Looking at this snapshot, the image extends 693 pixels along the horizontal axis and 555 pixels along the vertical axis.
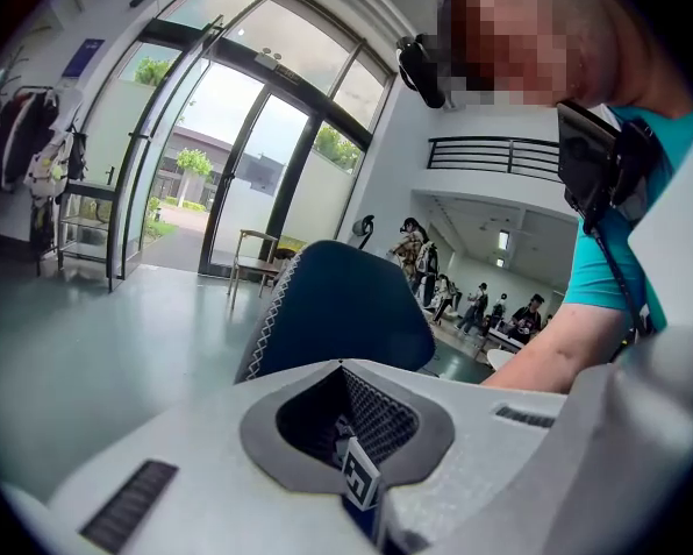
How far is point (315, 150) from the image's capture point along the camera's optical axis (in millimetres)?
2065

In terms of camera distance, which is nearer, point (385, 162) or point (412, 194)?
point (385, 162)

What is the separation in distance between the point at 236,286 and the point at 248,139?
1.655 m

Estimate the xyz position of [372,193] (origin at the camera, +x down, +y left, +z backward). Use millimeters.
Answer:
(-1298, -413, -2550)

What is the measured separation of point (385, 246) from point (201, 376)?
121.17 inches

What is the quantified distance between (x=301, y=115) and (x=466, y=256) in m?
6.314

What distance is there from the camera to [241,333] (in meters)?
1.143

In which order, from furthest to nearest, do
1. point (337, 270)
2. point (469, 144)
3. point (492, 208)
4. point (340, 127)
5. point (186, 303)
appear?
point (492, 208) > point (469, 144) > point (340, 127) > point (186, 303) > point (337, 270)

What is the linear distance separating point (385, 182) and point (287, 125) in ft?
5.545

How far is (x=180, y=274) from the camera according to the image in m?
1.496

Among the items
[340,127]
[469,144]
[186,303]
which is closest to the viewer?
[186,303]

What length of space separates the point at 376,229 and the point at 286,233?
1.460 metres

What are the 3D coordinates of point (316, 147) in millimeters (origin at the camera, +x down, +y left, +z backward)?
(-1804, 395, -2060)

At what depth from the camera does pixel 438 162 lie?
2.837m

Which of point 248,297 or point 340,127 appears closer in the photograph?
point 248,297

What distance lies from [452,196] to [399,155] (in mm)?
1171

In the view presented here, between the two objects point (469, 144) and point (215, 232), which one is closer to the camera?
point (215, 232)

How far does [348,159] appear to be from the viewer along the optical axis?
2.430 m

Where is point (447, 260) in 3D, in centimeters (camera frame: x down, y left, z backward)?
(-61.4, -363.1, -586.3)

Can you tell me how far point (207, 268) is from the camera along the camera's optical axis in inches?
67.50

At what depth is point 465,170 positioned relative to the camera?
2365 millimetres

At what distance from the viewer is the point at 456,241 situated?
5.277 m

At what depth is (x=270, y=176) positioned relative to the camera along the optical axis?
6.018ft
